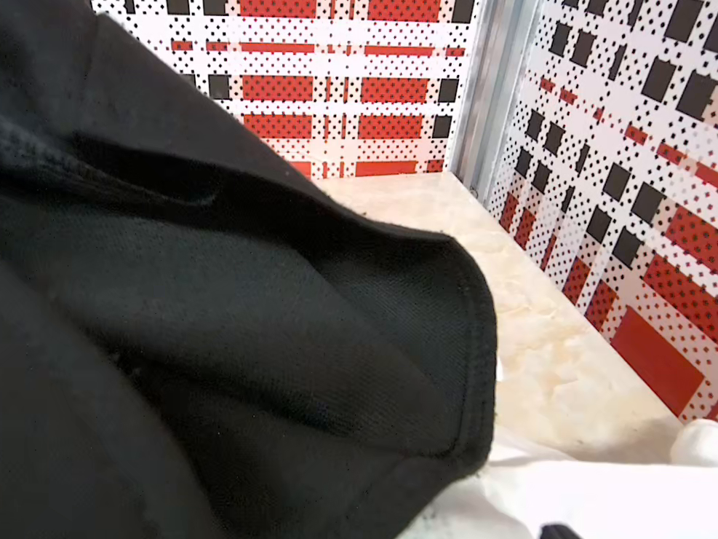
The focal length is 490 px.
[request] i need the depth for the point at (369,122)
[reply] approx. 497 mm
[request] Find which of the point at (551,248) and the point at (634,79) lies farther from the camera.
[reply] the point at (551,248)
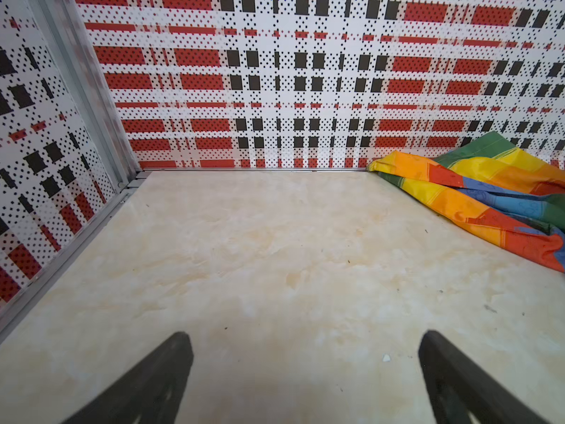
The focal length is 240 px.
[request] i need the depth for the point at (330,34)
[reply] approx. 375 mm
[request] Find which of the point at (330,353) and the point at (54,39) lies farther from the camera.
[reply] the point at (54,39)
